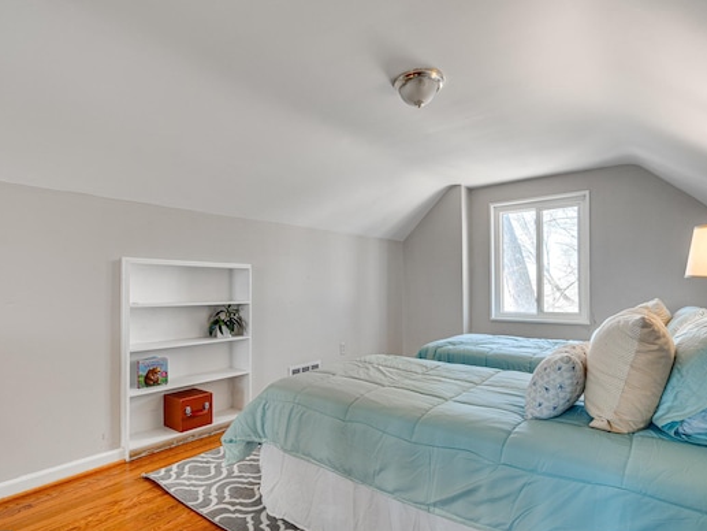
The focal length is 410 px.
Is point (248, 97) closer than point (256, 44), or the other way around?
point (256, 44)

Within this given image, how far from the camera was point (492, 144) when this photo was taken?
10.8 ft

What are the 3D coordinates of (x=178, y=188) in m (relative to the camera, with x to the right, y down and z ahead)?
(-1.28, -0.56, 3.01)

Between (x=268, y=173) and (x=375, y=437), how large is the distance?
2215 millimetres

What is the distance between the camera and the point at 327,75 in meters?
2.16

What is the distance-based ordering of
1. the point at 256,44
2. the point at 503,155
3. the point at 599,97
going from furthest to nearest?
the point at 503,155, the point at 599,97, the point at 256,44

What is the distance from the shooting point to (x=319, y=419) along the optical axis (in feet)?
6.18

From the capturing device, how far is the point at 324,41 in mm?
1858

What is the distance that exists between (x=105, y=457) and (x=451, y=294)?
11.7 feet

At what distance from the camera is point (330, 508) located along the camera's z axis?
1845 mm

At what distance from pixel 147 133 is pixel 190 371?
1.90 m

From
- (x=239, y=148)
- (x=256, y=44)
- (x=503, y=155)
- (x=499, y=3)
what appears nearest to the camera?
(x=499, y=3)

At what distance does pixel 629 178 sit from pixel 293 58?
347cm

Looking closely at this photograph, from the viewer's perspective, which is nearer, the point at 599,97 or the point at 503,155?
the point at 599,97

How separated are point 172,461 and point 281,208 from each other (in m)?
2.16

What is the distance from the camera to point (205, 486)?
241 cm

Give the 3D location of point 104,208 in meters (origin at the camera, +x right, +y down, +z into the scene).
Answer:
(-1.68, -0.38, 2.78)

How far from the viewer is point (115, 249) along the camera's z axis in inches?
111

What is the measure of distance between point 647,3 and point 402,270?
406cm

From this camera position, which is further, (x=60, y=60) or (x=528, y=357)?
(x=528, y=357)

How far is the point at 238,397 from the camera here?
3.59 metres

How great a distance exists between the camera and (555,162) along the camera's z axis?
378 cm

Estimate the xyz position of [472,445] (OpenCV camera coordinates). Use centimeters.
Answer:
(42, 64, 145)
